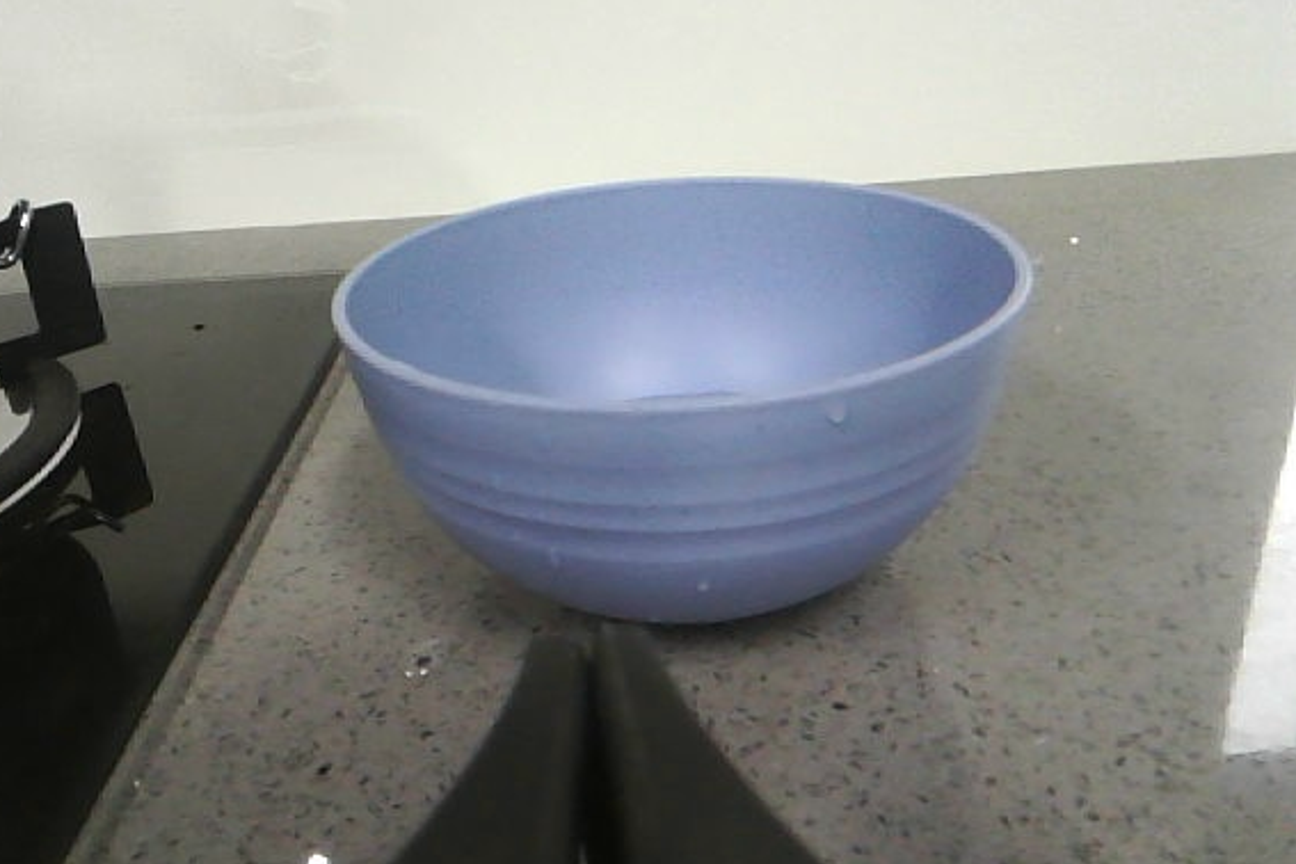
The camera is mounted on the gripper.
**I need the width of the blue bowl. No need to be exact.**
around 12 cm

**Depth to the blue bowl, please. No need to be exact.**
around 33 cm

